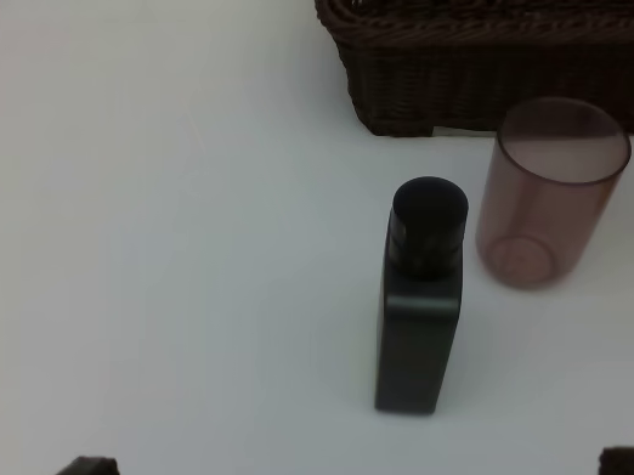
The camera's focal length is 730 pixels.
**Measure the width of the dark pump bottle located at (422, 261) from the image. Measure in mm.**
34

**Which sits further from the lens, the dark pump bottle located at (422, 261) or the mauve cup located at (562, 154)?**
mauve cup

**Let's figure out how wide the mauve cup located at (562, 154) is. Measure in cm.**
6.1

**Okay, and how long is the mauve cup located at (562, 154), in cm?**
10.8

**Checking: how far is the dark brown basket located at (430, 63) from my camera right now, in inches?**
17.5

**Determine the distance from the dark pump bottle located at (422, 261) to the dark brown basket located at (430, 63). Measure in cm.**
18.8

